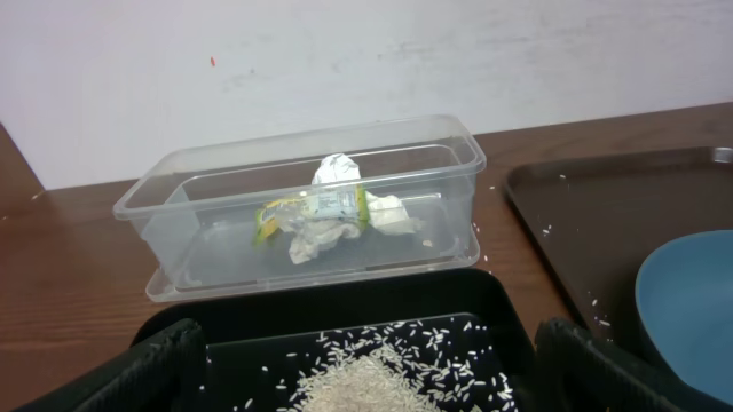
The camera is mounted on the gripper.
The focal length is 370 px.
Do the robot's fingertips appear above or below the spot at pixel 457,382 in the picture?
Above
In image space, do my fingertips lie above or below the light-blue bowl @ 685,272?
Below
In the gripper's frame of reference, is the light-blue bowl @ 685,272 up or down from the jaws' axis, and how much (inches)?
3.6in down
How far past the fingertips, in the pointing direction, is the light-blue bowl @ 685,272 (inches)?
6.0in
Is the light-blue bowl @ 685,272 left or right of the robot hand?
Right
